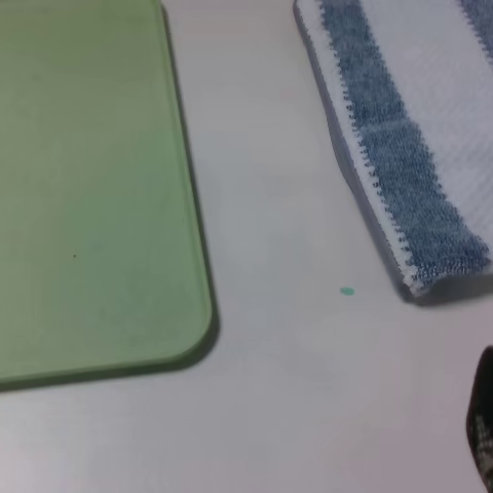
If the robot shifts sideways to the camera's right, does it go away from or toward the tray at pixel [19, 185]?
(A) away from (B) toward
A
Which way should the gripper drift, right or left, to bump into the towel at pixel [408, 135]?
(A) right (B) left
A
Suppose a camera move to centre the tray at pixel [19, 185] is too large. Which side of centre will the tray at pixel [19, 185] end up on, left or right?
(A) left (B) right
B
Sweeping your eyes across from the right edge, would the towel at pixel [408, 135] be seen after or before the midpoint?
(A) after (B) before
B
